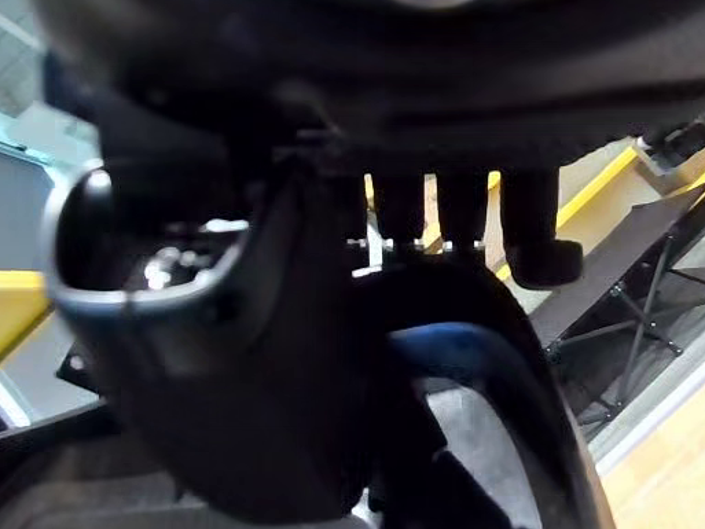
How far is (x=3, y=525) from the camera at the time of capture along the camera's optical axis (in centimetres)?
13.6

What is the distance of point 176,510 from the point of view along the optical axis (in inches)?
4.67

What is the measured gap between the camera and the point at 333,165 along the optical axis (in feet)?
0.22

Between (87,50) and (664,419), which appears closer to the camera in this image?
(87,50)

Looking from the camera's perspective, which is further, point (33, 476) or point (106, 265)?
point (33, 476)

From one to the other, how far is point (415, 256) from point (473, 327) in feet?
0.08

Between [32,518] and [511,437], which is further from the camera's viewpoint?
[32,518]

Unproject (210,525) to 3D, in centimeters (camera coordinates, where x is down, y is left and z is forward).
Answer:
(6.9, 3.7, 11.4)

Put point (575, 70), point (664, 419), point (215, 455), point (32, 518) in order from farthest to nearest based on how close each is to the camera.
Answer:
1. point (664, 419)
2. point (32, 518)
3. point (215, 455)
4. point (575, 70)

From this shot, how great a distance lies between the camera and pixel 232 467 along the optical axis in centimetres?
7.1

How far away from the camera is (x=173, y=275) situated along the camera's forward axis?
0.182 ft

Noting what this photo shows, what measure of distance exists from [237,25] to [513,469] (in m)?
0.09

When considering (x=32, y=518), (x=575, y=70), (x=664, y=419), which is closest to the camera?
(x=575, y=70)

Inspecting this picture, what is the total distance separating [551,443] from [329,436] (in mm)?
43

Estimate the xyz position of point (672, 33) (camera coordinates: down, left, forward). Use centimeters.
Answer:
(-2.6, -3.6, 4.3)

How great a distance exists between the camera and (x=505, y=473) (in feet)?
0.26

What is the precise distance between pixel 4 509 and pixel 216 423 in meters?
0.13

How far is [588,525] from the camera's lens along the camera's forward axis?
0.07 m

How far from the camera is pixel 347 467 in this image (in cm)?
8.0

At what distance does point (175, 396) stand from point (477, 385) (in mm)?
61

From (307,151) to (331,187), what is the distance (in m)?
0.01

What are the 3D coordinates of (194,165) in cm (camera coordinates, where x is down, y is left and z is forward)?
(-1.4, 2.1, 5.9)

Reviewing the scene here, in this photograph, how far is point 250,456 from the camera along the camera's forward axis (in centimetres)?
7.0
